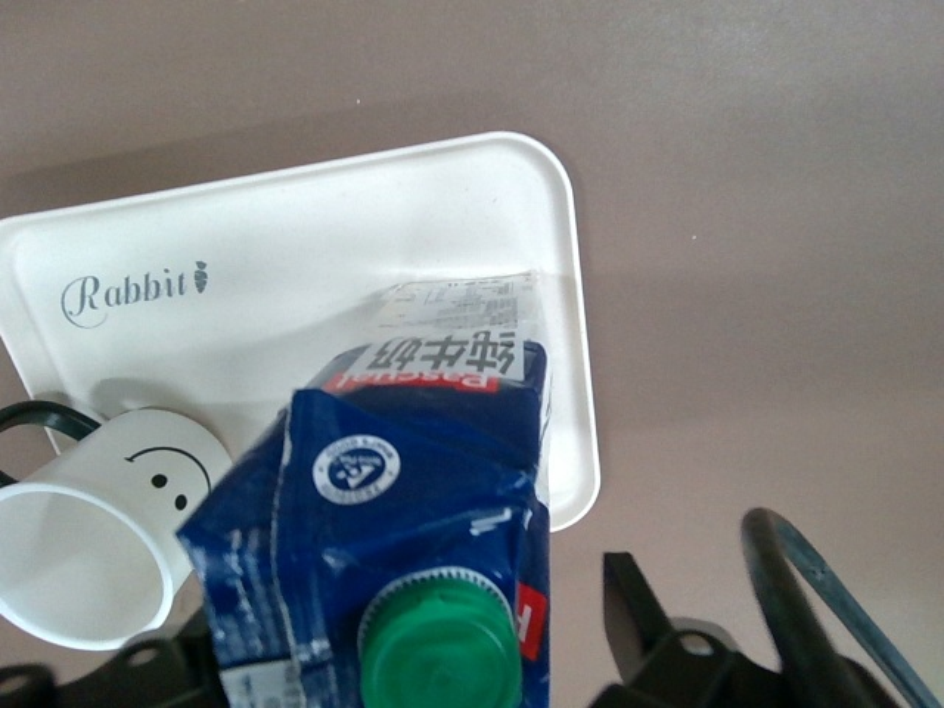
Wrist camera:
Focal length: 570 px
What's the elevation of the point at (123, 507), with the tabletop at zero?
around 84 millimetres

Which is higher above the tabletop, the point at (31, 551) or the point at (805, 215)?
the point at (31, 551)

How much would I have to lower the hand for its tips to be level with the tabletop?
around 158 millimetres

